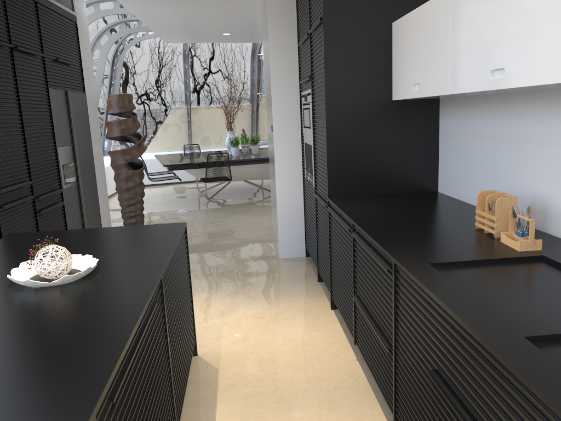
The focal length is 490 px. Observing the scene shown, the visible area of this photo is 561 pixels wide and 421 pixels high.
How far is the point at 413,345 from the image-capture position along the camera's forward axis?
185cm

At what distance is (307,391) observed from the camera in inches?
103

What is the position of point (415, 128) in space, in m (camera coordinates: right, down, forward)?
(0.96, -0.58, 3.45)

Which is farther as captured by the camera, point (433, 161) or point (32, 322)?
point (433, 161)

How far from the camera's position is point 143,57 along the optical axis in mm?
10381

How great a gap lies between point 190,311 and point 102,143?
8.90m

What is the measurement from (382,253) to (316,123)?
1.87 metres

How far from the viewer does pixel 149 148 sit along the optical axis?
36.9 feet

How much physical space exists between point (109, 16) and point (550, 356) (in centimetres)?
861

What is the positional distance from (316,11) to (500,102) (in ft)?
5.01

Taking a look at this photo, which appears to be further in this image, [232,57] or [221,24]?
[232,57]

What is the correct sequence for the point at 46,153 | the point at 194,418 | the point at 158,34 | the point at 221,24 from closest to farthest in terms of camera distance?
the point at 194,418, the point at 46,153, the point at 221,24, the point at 158,34

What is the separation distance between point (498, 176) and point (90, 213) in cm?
432

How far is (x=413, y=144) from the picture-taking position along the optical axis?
3473 millimetres

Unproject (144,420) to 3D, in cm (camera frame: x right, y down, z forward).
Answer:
(-43, 67, 156)

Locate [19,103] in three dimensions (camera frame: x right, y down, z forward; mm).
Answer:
(-2108, -860, 3922)

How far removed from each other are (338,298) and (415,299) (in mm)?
1623

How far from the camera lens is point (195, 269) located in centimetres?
480

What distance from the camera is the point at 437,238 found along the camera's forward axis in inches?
90.0

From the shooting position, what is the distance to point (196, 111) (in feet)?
36.7

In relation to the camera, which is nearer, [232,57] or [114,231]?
[114,231]

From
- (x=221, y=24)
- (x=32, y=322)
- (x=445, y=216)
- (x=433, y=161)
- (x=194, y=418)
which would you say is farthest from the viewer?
(x=221, y=24)

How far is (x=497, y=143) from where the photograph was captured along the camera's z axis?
270cm
